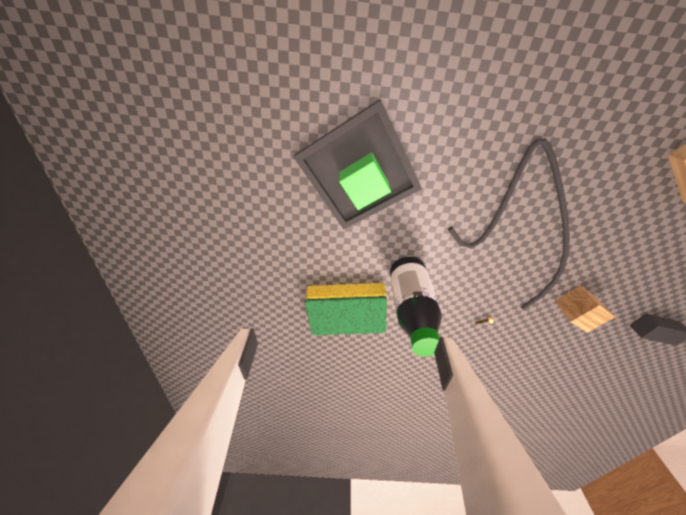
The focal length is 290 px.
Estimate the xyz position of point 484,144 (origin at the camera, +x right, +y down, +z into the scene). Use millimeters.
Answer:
(143, -114, 290)

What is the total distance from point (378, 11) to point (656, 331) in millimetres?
553

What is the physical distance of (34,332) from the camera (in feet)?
1.047

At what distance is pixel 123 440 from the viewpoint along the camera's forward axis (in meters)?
0.479

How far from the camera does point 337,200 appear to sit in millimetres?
326

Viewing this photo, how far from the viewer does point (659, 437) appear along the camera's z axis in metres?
0.669

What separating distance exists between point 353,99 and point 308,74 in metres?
0.045

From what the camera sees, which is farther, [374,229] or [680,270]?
[680,270]

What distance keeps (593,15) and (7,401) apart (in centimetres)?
65.0

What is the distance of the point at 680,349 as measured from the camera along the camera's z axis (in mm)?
477

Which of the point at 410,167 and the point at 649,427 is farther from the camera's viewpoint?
the point at 649,427

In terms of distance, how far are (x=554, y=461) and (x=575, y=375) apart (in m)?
0.426

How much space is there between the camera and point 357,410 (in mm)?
622

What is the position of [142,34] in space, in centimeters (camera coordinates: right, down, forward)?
(-17.0, -18.8, 24.3)

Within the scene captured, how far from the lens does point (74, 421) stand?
15.00 inches

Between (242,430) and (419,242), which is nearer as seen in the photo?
(419,242)

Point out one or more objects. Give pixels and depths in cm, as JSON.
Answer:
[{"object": "sponge", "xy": [347, 309], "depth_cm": 38.9}, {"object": "block", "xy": [364, 181], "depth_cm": 28.2}, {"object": "box", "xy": [659, 329], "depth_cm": 41.1}, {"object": "bolt", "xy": [485, 320], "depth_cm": 43.5}, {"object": "bottle", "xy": [415, 304], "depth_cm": 30.6}, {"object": "tray", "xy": [351, 149], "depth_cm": 29.2}]

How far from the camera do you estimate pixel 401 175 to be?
0.308 metres
